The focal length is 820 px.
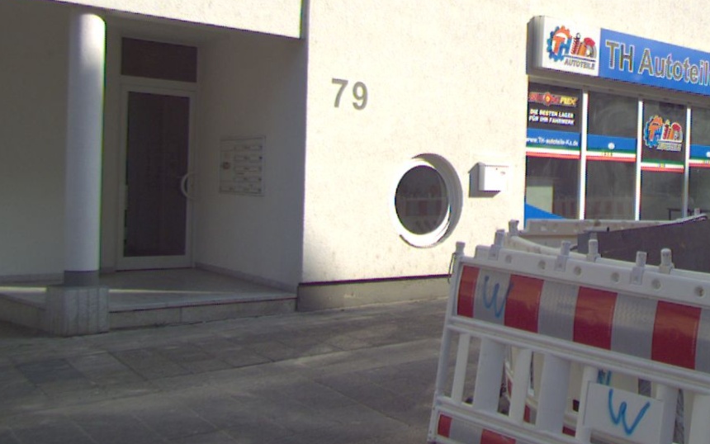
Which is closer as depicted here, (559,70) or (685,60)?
(559,70)

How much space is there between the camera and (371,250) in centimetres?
848

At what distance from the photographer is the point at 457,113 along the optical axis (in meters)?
8.99

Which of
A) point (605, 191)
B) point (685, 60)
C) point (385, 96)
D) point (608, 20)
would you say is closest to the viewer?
point (385, 96)

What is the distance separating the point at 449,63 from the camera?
8.90m

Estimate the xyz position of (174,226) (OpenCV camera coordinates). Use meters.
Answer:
(-2.27, 0.05, 11.19)

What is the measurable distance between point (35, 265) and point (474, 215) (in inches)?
178

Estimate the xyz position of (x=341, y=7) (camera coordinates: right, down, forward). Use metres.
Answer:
(-0.12, -2.04, 8.17)

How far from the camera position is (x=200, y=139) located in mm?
10339

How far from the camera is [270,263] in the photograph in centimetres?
875

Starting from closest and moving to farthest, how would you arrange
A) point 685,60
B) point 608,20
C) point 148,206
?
point 608,20, point 685,60, point 148,206

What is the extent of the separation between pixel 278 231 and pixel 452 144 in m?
2.08

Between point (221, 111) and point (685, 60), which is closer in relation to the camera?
point (221, 111)

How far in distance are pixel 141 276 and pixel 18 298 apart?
1.91 metres

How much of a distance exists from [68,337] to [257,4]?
3.21 metres

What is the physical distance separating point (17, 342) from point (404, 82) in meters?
4.19

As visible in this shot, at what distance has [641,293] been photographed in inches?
194

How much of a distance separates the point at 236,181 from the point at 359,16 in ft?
7.67

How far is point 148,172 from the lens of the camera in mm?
12488

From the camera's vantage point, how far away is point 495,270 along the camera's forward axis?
4063mm

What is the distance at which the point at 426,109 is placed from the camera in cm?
878

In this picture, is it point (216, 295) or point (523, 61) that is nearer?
point (216, 295)

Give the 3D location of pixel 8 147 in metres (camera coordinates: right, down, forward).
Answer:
(-3.34, -0.72, 8.75)
